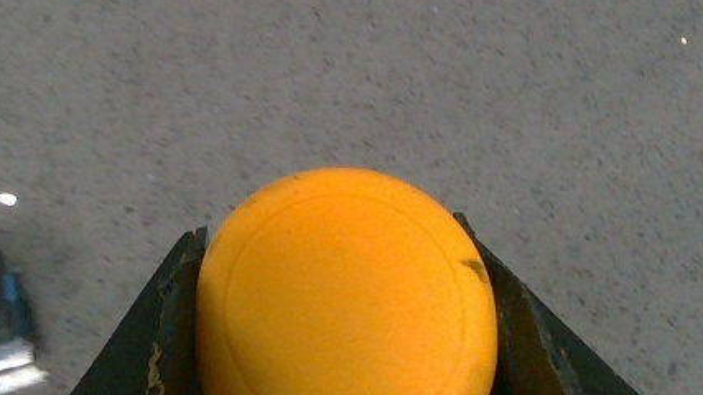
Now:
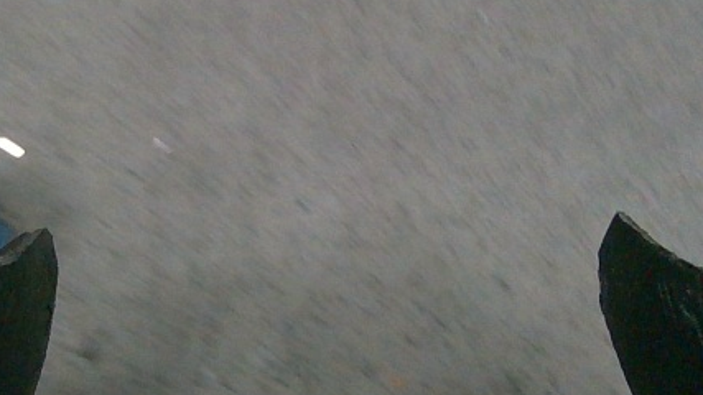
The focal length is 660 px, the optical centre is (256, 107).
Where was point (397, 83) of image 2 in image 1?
[363, 87]
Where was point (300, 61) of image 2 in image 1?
[270, 79]
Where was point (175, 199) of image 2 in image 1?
[170, 228]
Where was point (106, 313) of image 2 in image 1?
hidden
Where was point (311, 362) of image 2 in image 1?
hidden
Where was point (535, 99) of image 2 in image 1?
[493, 84]
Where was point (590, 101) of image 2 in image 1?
[543, 78]
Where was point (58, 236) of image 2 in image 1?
[67, 277]
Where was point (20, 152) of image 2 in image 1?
[20, 204]
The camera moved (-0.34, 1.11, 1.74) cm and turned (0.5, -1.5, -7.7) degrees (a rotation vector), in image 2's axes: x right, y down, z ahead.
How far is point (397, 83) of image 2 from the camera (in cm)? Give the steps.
Match in image 1: (363, 87)
Lens distortion: small
With the camera's turn undone = (363, 87) rotated by (-0.5, 1.5, 7.7) degrees = (382, 108)
Shift in y = 108 - 83 = 25 px
Pixels from centre = 108 - 107 = 1 px
Depth = (focal length * move down - pixels from centre * move ahead) / shift = (660 * 1.11 - 1 * 1.74) / 25 = (732.6 - 1.74) / 25 = 730.86 / 25 = 29.2 cm
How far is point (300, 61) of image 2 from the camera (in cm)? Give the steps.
Match in image 1: (270, 79)
Lens distortion: small
With the camera's turn undone = (270, 79) rotated by (-0.5, 1.5, 7.7) degrees = (290, 88)
Shift in y = 88 - 61 = 27 px
Pixels from centre = 88 - 107 = -19 px
Depth = (focal length * move down - pixels from centre * move ahead) / shift = (660 * 1.11 - (-19) * 1.74) / 27 = (732.6 - (-33.06)) / 27 = 765.66 / 27 = 28.4 cm
